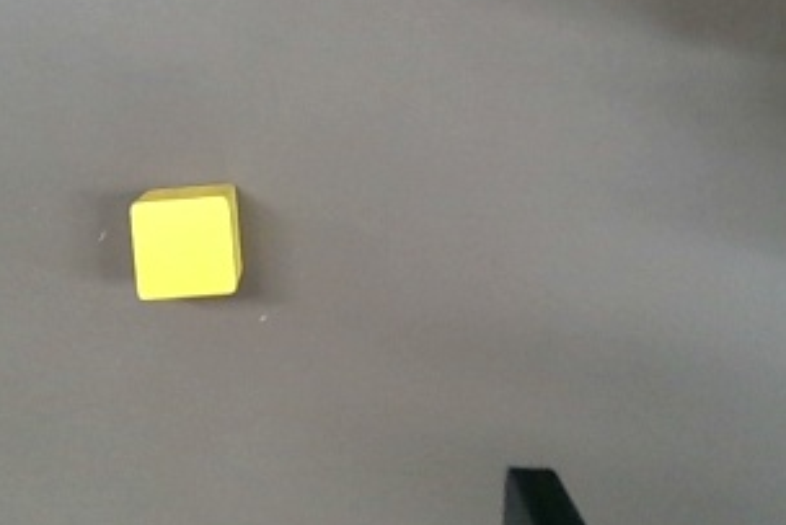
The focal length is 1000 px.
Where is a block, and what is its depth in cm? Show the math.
Pixel: (190, 244)
Edge pixels: (182, 186), (190, 297)
Size in pixels = √((190 − 182)² + (297 − 186)²) = 111 px
Actual size ≈ 5.6 cm
Distance = focal length × actual size ÷ size in pixels = 1000 × 5.6 ÷ 111 = 50.5 cm
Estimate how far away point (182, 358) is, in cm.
55.0
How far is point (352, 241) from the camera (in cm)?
54.3
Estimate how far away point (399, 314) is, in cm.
54.5
